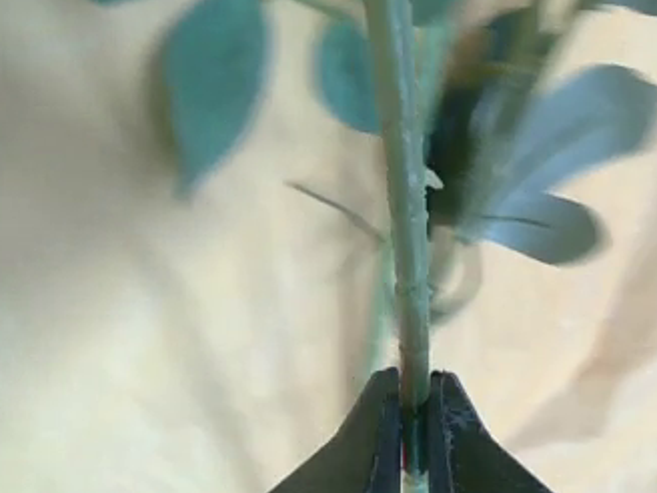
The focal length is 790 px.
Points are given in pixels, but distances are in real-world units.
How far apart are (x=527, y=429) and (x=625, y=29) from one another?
0.206 meters

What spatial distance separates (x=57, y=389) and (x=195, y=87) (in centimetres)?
6.3

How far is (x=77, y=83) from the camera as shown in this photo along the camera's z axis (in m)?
0.134

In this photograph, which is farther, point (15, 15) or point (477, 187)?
point (477, 187)

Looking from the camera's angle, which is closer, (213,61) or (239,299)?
(213,61)

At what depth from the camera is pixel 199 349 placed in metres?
0.183

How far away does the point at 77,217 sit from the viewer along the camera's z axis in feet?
0.473

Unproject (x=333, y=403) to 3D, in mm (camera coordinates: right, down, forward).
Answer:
(2, 48, 242)

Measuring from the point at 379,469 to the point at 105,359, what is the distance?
0.278 feet

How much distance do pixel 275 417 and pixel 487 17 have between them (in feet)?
0.418

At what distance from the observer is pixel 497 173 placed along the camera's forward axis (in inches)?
8.52

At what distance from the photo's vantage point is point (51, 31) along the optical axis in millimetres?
128

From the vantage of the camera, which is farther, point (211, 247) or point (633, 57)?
point (633, 57)

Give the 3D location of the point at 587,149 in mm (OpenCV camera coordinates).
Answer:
(71, -27, 210)

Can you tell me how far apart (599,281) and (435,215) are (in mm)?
194

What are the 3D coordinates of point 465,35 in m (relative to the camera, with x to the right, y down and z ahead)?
(0.038, -0.058, 0.218)

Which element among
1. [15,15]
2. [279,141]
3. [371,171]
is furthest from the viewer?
[371,171]

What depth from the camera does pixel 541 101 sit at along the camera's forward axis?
207 millimetres

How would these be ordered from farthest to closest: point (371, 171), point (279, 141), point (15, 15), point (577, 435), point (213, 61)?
point (577, 435)
point (371, 171)
point (279, 141)
point (213, 61)
point (15, 15)

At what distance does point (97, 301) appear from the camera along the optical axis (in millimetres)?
155

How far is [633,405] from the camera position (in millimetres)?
401

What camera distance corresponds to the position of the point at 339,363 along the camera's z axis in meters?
0.235

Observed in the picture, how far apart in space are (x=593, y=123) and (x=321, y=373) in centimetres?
10.3
